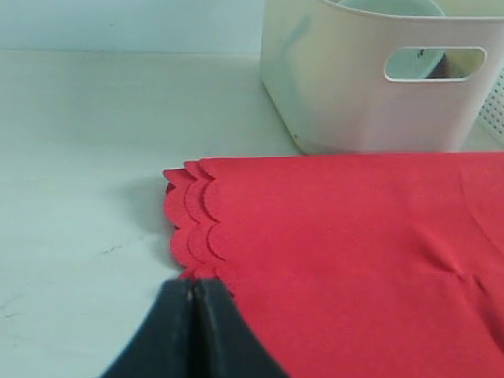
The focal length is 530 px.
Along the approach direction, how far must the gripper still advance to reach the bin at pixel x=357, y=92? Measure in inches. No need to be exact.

approx. 12 inches

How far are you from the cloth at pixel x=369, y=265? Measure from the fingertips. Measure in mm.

approx. 280 millimetres

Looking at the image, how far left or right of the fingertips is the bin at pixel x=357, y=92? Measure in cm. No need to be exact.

right 13 centimetres

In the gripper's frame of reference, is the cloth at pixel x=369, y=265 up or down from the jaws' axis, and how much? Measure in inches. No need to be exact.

down 5 inches

